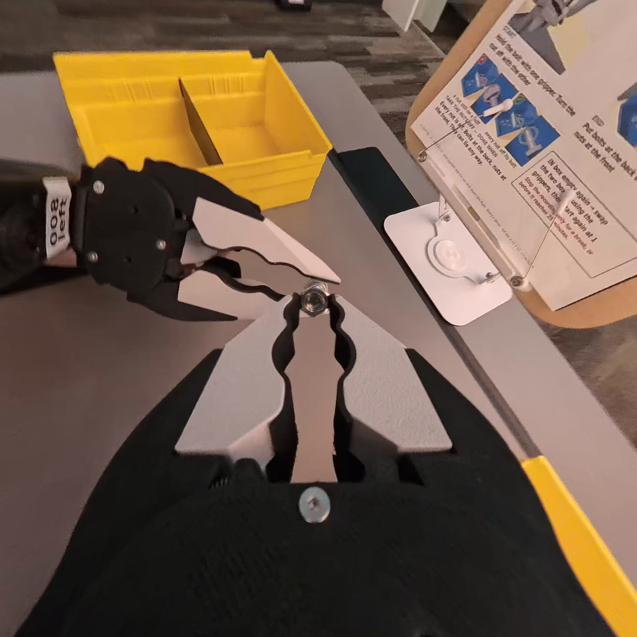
Prompt: From this vantage point, how far off is point <578, 68> in mm? Number only.
Response: 240

Prompt: Tell me whether point <338, 61> is closer to the camera than point <243, 227>.
Response: no

Prompt: Length of the straight line joining the open yellow divided bin at <300, 165> and point <243, 227> in mm? Number only.
Response: 256

Prompt: what is distance of the nut at <313, 303> to the camera
[mm] Number only.
Response: 149

Prompt: I want the one farther from the camera, the wooden board at <430, 94> or point <615, 144>.
Response: wooden board at <430, 94>

